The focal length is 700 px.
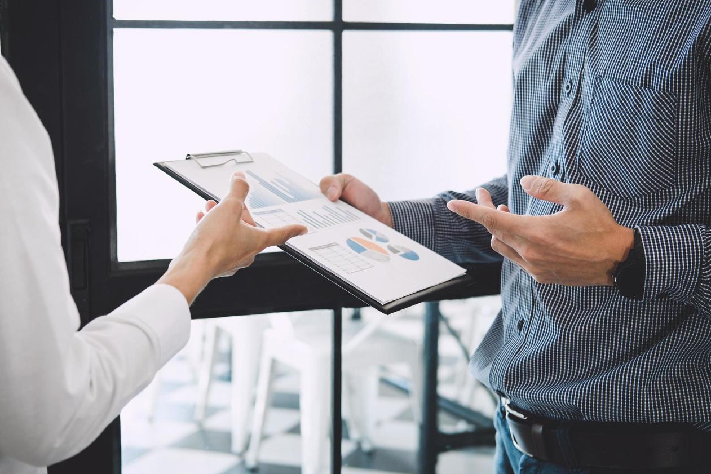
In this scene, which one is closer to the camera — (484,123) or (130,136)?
(130,136)

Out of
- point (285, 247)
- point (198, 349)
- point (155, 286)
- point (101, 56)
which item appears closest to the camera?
point (155, 286)

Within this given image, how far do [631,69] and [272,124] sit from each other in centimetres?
65

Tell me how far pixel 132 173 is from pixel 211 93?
0.21m

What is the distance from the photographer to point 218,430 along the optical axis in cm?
140

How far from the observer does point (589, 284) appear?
98 centimetres

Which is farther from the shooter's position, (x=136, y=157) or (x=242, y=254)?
(x=136, y=157)

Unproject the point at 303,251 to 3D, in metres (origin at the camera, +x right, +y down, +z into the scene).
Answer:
(-0.07, 0.02, 0.97)

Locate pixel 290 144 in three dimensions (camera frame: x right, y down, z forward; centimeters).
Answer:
(-13, -18, 138)

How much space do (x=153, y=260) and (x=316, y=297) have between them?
318 mm

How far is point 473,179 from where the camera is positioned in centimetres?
155

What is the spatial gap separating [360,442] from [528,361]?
558 mm

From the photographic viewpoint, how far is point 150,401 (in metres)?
1.36

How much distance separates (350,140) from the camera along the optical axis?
1.41 metres

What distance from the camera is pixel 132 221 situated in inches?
49.8

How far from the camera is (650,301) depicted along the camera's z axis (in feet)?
3.36

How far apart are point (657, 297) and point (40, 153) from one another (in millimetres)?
779

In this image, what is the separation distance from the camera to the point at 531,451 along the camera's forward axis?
1115mm

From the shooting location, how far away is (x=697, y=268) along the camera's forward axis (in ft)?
3.04

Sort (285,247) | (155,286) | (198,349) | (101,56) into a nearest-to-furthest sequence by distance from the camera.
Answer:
(155,286), (285,247), (101,56), (198,349)

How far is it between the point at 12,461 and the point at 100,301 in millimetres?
512

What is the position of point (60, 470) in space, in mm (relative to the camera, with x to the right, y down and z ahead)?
(-521, 414, 1226)

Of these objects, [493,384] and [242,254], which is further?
[493,384]
